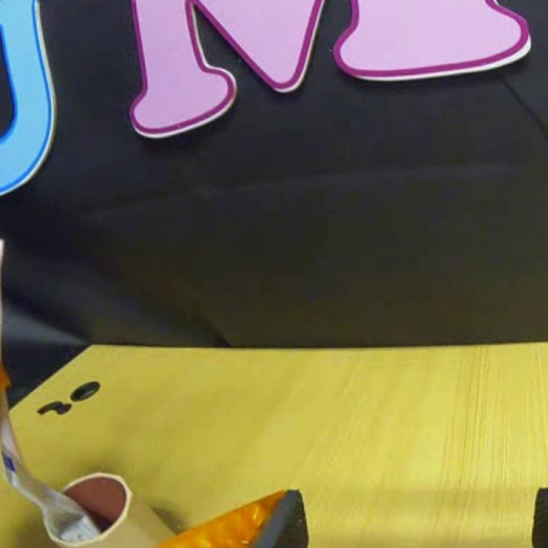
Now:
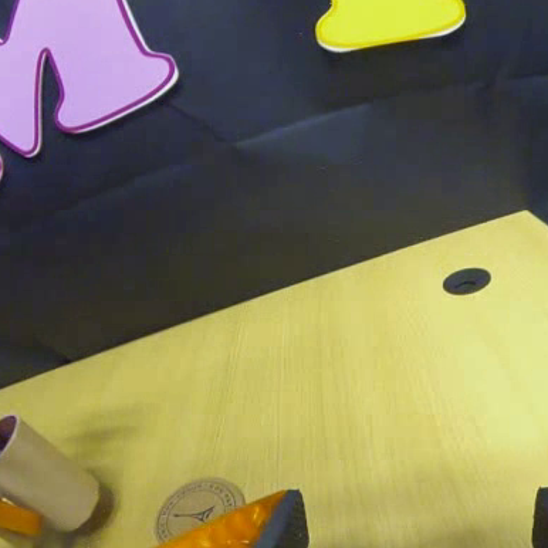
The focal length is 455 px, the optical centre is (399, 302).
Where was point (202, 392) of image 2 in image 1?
[428, 459]
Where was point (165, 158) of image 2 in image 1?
[474, 150]
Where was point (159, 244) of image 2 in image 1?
[418, 254]
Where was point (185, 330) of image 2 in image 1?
[400, 356]
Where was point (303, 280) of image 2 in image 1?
out of view
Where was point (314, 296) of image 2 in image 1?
out of view
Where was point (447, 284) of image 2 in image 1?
out of view
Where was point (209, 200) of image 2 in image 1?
[508, 220]
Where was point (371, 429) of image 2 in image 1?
out of view
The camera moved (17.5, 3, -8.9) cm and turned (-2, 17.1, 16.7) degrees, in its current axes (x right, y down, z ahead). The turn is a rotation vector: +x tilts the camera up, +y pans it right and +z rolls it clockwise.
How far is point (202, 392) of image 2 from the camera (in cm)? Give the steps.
Same point in image 1: (428, 459)
Lens distortion: too large to triangulate
Depth by eye ≈ 46.4 cm
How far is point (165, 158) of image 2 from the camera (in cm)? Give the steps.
Same point in image 1: (474, 150)
Lens distortion: too large to triangulate
Depth by eye ≈ 44.3 cm
